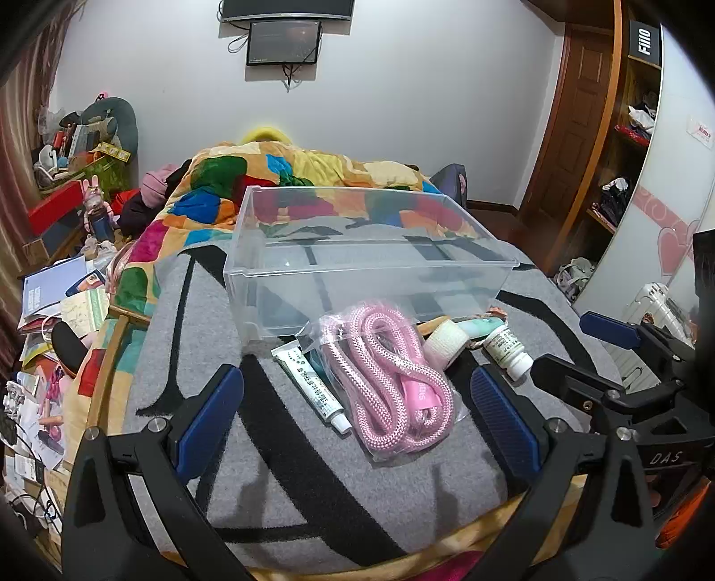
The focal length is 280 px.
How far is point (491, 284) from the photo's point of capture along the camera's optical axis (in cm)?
24.4

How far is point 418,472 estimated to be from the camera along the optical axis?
0.15 metres

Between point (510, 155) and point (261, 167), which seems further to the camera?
point (510, 155)

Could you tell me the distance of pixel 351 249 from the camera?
0.34m

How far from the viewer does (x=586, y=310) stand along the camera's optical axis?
1.06m

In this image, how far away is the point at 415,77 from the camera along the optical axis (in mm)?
1343

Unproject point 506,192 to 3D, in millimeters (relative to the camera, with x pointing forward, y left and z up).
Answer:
(2143, -1364, 884)

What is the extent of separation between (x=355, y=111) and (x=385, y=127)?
0.23 metres

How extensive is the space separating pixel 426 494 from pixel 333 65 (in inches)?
70.86

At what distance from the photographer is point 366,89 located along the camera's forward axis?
4.446ft

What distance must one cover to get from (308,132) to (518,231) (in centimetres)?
182.5

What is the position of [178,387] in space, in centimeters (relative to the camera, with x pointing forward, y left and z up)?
(16.6, 13.6, -7.5)

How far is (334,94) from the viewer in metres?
1.34

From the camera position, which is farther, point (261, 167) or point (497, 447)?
point (261, 167)

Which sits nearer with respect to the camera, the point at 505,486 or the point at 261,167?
the point at 505,486

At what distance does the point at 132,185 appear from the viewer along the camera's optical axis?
127.4 centimetres

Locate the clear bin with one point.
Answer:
[371,259]

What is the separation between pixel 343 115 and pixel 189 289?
5.314 feet
